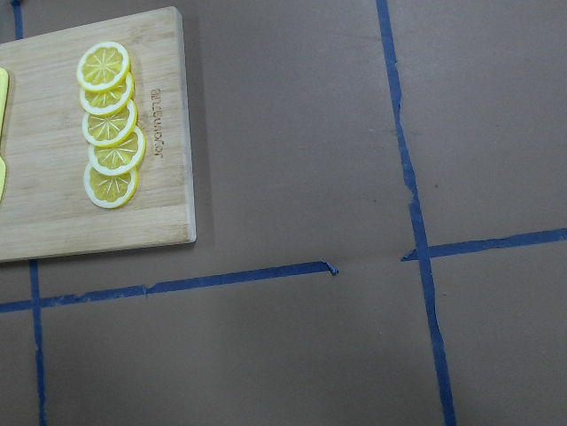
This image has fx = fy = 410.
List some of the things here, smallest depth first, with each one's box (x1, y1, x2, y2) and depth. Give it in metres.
1. yellow lemon slice: [89, 126, 145, 176], 0.404 m
2. yellow lemon slice: [82, 99, 137, 147], 0.408 m
3. yellow lemon slice: [83, 163, 138, 209], 0.408 m
4. yellow lemon slice: [80, 73, 134, 115], 0.411 m
5. yellow lemon slice: [76, 42, 130, 92], 0.417 m
6. wooden cutting board: [0, 7, 196, 261], 0.423 m
7. yellow plastic knife: [0, 67, 9, 201], 0.443 m

